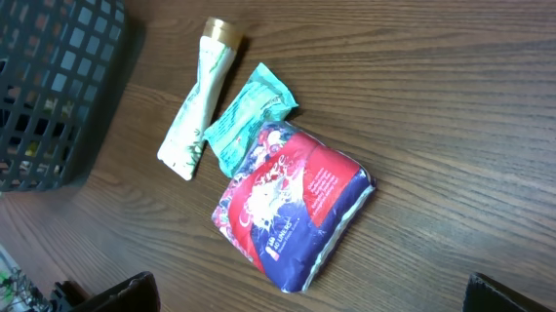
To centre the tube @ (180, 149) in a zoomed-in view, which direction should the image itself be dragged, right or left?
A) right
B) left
A
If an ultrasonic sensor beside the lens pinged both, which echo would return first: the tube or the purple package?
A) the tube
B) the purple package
B
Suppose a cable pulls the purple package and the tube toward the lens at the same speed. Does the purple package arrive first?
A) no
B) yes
B
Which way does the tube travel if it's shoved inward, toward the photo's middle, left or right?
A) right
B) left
A
